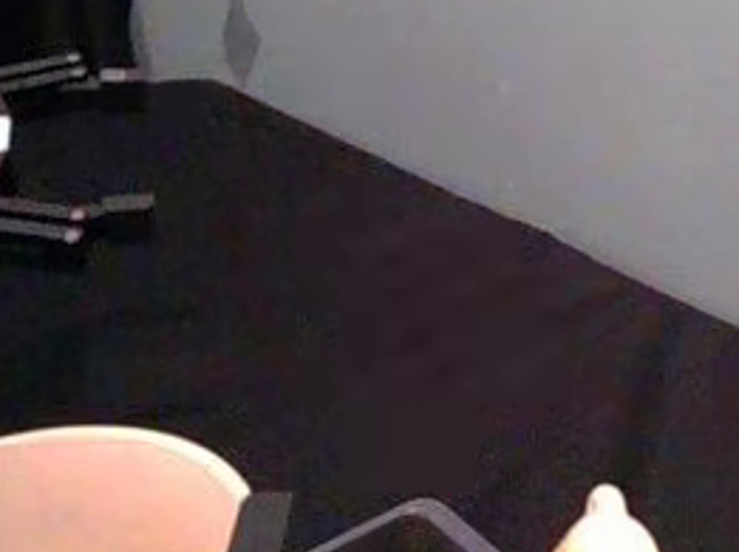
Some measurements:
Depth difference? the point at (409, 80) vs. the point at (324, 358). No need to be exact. Approx. 0.18 metres.
